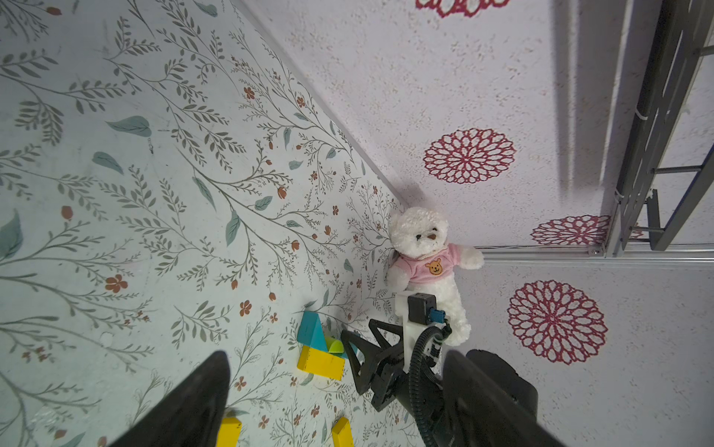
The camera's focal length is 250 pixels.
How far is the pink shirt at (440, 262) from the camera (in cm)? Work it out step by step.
Actual size: about 13.3 cm
Opposite edges: (405, 271), (460, 258)
Size in pixels = sqrt((460 - 405)^2 + (271 - 258)^2) = 57 px
Depth = focal length * actual size / size in pixels = 250 * 13.3 / 57 = 58.3 cm
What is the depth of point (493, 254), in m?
0.838
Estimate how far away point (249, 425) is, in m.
0.295
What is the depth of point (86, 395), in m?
0.198
